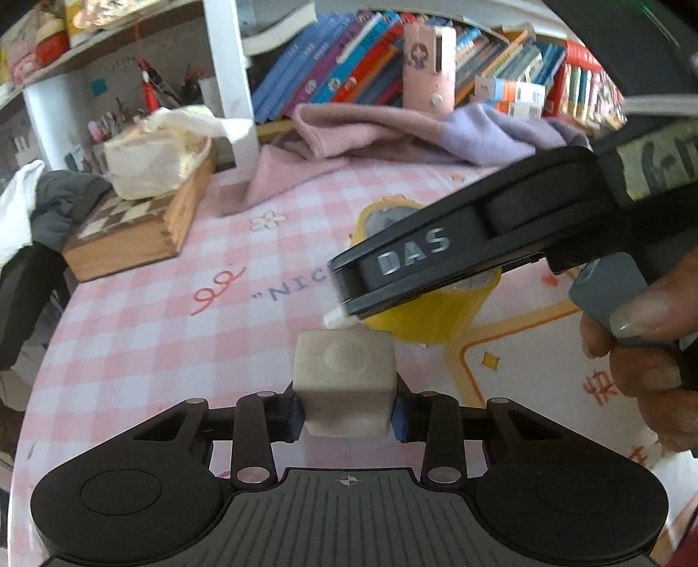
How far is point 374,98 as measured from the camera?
479 mm

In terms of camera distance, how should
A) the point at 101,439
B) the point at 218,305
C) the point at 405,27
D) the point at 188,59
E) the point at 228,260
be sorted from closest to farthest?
the point at 101,439
the point at 218,305
the point at 228,260
the point at 405,27
the point at 188,59

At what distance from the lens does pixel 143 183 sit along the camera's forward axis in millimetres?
278

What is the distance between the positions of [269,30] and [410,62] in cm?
21.8

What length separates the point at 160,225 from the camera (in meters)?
0.268

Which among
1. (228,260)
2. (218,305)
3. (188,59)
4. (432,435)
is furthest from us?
(188,59)

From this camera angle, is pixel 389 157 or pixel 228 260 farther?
pixel 389 157

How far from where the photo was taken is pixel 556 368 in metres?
0.186

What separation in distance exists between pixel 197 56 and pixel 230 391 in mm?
688

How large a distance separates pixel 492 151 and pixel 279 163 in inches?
11.34

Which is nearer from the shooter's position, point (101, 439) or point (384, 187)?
point (101, 439)

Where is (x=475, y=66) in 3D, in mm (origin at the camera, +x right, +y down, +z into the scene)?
(229, -430, 448)

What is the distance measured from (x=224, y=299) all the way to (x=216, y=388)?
8.3 cm

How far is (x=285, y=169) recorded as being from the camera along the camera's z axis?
35.8 cm

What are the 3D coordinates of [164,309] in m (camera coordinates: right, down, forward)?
(-0.159, 0.007, 0.246)

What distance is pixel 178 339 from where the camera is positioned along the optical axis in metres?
0.223

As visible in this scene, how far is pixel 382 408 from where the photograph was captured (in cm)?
11.3

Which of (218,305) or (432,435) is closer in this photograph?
(432,435)

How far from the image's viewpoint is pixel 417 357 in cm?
20.3

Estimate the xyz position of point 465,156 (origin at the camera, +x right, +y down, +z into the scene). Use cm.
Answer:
(15.6, -19.6, 39.3)

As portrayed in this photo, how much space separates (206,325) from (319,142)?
0.243 metres

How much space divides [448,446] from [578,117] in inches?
33.02

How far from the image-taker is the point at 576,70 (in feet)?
1.590
